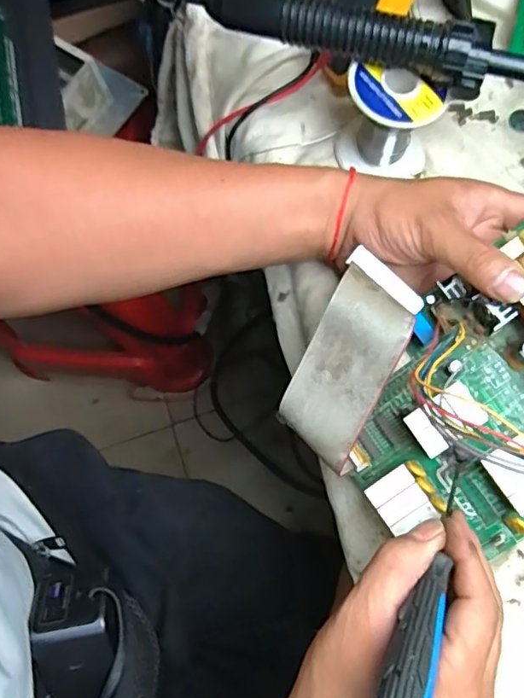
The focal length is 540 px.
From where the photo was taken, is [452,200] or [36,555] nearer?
[452,200]

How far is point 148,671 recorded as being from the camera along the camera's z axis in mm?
395

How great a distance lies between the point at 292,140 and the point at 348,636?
1.130 ft

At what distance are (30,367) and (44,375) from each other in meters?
0.029

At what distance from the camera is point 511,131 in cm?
40.8

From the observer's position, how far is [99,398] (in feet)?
3.513

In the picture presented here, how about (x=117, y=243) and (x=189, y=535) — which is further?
(x=189, y=535)

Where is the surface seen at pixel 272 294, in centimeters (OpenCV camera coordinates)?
(1.0, -4.0, 42.4)

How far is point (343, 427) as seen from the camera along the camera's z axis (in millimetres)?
309

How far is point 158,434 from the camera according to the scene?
1045 mm

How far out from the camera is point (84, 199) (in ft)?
0.990

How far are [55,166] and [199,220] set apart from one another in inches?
2.98

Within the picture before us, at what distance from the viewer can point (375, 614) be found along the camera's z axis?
237 mm

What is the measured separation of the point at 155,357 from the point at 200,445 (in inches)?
8.17

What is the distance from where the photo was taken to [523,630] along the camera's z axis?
0.970 feet

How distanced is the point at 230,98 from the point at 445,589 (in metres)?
0.389

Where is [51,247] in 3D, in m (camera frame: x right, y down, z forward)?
(-0.107, -0.050, 0.298)

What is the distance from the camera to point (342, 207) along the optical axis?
33.7cm

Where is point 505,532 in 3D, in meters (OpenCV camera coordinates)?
(0.148, 0.112, 0.305)

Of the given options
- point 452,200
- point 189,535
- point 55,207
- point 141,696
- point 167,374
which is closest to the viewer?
point 55,207

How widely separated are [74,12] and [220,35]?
1.485ft

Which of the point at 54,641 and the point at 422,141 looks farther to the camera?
the point at 422,141

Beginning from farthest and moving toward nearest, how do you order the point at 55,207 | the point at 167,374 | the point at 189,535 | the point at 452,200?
the point at 167,374 → the point at 189,535 → the point at 452,200 → the point at 55,207
